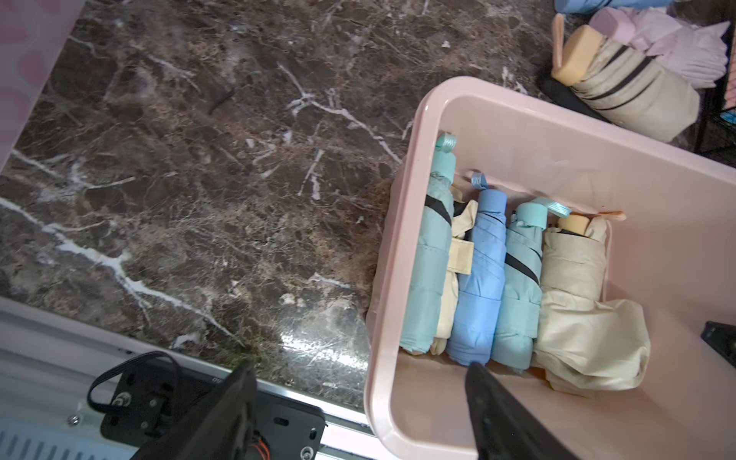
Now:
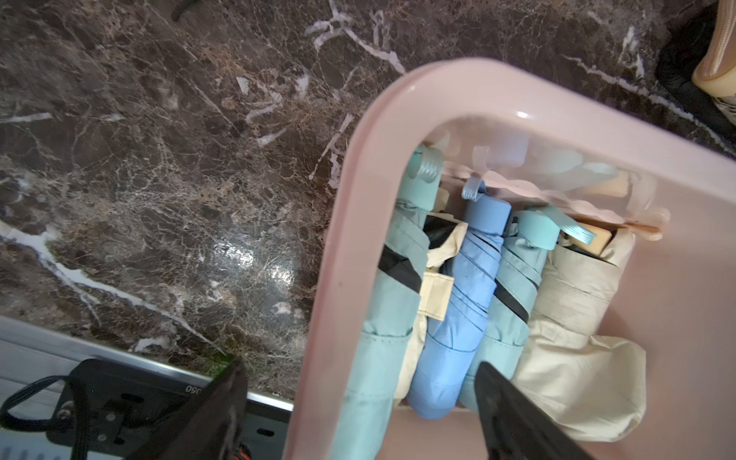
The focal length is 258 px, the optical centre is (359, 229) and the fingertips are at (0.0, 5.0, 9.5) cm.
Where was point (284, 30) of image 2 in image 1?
[273, 108]
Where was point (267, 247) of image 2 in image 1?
[272, 249]
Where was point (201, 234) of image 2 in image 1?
[224, 245]
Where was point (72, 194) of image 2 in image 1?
[141, 226]
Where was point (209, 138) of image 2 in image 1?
[230, 177]
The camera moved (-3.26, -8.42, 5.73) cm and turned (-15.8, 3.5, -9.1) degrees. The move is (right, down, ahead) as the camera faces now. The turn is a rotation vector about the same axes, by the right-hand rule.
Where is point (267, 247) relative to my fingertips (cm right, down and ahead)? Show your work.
Match in image 1: (272, 249)
Lens distortion: small
Corrected for the turn = (272, 249) rotated by (15.8, -3.5, 9.1) degrees = (255, 161)
Shift in y = 161 − 247 = -86 px
Pixels from centre = 161 − 229 = -68 px
Depth = (focal length × move down − pixels from centre × move ahead) / shift = (258 × (-8.42) − (-68) × 5.73) / (-86) = (-2172.36 − (-389.64)) / (-86) = -1782.72 / (-86) = 20.7 cm
Right of the camera = (x − centre x) × depth / focal length = (267 − 359) × 20.7 / 258 = -7.4 cm
Down from the camera = (y − centre y) × depth / focal length = (247 − 229) × 20.7 / 258 = 1.4 cm
Offset = (right, down, depth) − fingertips = (-7.4, 1.4, 20.7) − (0.0, 5.0, 9.5) = (-7.4, -3.6, 11.2) cm
Between the fingers? no
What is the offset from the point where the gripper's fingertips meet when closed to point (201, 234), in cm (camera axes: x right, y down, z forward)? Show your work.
Match in image 1: (224, 245)
Lens distortion: small
Corrected for the turn = (224, 245) rotated by (15.8, -3.5, 9.1) degrees = (203, 148)
Shift in y = 148 − 234 = -86 px
Pixels from centre = 148 − 229 = -81 px
Depth = (focal length × move down − pixels from centre × move ahead) / shift = (258 × (-8.42) − (-81) × 5.73) / (-86) = (-2172.36 − (-464.13)) / (-86) = -1708.23 / (-86) = 19.9 cm
Right of the camera = (x − centre x) × depth / focal length = (201 − 359) × 19.9 / 258 = -12.2 cm
Down from the camera = (y − centre y) × depth / focal length = (234 − 229) × 19.9 / 258 = 0.4 cm
Offset = (right, down, depth) − fingertips = (-12.2, 0.4, 19.9) − (0.0, 5.0, 9.5) = (-12.2, -4.6, 10.4) cm
Between the fingers? no
